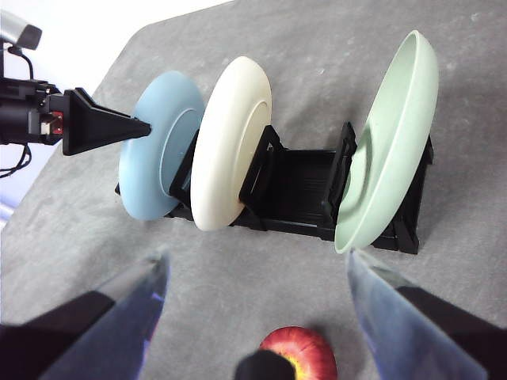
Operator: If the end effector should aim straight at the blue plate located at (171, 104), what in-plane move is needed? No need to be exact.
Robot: 101 millimetres to the left and 14 millimetres up
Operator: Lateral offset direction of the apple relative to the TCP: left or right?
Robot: right
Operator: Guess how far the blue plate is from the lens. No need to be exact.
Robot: approx. 411 millimetres
